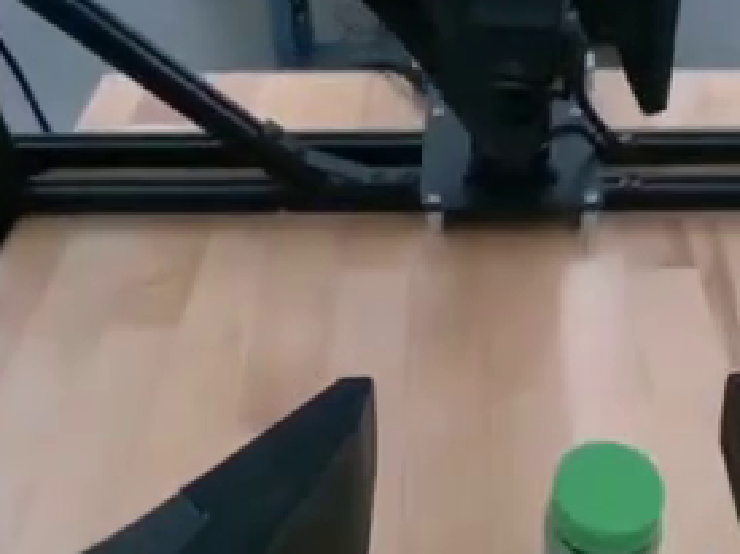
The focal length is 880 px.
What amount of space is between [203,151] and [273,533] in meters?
0.62

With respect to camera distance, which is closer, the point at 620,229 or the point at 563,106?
the point at 620,229

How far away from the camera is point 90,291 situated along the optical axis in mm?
592

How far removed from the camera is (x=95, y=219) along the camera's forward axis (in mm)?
650

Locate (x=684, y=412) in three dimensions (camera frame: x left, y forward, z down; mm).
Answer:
(-178, 471, 77)

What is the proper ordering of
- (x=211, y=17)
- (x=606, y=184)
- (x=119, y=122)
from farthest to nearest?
(x=211, y=17), (x=119, y=122), (x=606, y=184)

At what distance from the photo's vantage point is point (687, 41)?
267.4 cm

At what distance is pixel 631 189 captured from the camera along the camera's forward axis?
1.964 feet

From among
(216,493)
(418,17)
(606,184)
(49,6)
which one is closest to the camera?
(216,493)

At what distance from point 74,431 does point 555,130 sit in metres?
0.37

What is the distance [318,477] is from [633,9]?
0.29 meters

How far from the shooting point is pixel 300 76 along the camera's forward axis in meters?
0.78

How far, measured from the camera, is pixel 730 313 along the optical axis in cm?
52.4

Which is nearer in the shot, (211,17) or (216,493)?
(216,493)

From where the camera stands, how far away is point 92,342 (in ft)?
1.83

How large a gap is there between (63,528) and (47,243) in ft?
0.78

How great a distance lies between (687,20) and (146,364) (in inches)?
106.11

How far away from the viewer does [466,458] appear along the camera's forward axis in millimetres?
467

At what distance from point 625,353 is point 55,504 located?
325mm

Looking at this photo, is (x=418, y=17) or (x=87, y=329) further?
(x=87, y=329)

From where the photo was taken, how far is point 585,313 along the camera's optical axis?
0.54 meters

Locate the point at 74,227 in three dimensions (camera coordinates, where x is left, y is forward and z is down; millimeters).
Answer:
(205, 644, -35)

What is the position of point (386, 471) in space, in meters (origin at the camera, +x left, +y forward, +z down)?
(-0.010, 0.466, 0.103)
